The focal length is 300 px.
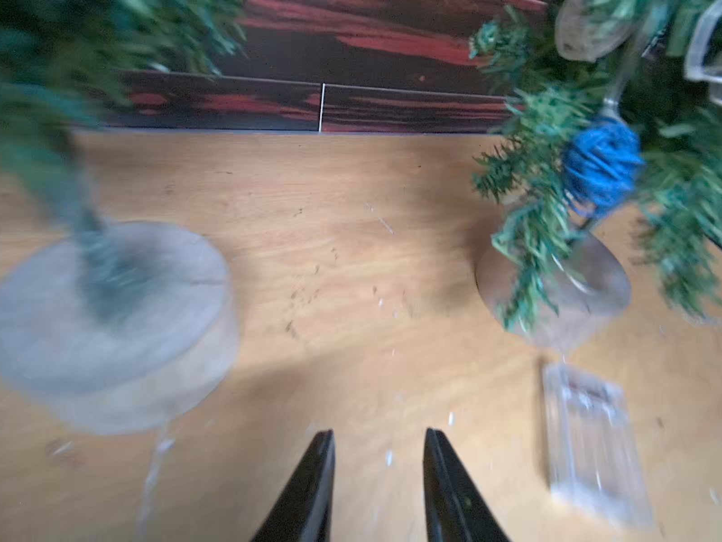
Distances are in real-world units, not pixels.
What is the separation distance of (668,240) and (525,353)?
119 millimetres

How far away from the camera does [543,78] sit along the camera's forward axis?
154mm

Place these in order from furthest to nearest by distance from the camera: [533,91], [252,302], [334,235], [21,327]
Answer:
[334,235] → [252,302] → [533,91] → [21,327]

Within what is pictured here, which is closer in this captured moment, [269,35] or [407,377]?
[407,377]

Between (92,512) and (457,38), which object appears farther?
(457,38)

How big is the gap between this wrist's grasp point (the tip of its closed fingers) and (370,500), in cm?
8.6

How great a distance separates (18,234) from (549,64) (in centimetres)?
34.2

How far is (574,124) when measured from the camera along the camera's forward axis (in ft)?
0.424

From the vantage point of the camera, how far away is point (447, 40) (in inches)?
14.73

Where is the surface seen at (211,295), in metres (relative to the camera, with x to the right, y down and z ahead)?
(-0.074, 0.011, 0.154)

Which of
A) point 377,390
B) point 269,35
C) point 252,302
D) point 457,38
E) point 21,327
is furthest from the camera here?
point 457,38

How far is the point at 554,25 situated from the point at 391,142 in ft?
0.835

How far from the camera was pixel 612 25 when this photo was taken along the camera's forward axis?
112mm

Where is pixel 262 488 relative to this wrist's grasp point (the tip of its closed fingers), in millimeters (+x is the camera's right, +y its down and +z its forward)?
(-53, 49, 57)

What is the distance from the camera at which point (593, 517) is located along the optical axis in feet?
0.551

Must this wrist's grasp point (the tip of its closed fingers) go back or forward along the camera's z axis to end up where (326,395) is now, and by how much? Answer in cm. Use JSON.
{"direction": "forward", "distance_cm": 9.0}

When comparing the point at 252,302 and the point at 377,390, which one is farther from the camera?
the point at 252,302

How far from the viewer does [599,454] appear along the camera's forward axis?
0.190 meters

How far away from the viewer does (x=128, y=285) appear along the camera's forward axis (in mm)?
147

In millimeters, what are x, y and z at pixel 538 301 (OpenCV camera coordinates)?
(96, 15, 161)

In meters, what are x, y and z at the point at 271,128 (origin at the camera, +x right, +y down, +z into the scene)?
(-0.109, -0.164, 0.379)

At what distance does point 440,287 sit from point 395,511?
154 millimetres

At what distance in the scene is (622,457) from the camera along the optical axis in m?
0.193

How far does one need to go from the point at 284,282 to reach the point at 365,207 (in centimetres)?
11.8

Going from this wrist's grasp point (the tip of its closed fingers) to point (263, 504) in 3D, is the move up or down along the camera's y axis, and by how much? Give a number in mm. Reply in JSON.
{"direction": "down", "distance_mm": 54}

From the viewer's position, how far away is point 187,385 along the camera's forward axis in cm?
15.1

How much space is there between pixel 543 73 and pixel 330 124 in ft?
0.959
